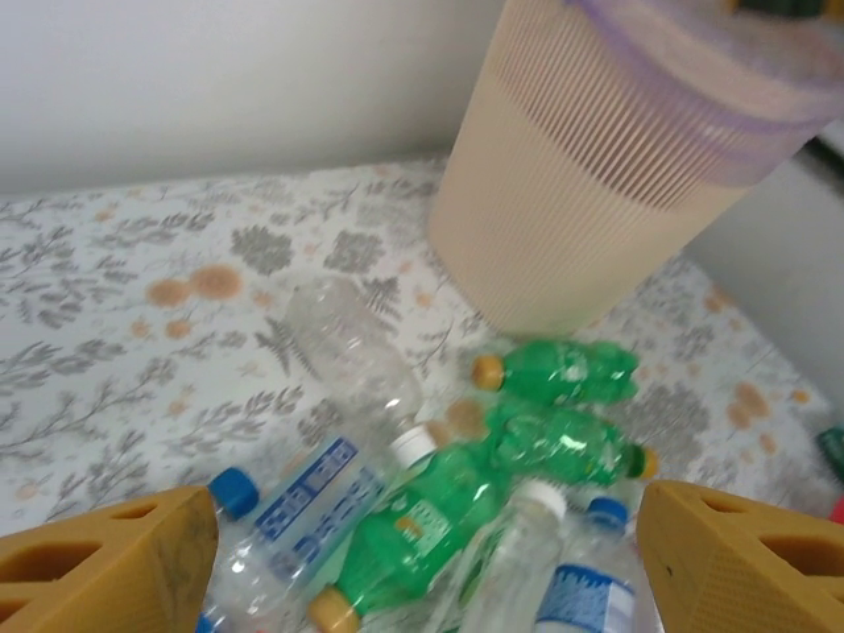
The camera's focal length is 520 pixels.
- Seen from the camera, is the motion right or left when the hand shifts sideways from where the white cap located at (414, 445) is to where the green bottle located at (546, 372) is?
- Right.
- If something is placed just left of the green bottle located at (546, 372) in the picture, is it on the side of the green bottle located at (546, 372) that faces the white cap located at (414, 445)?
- Yes.
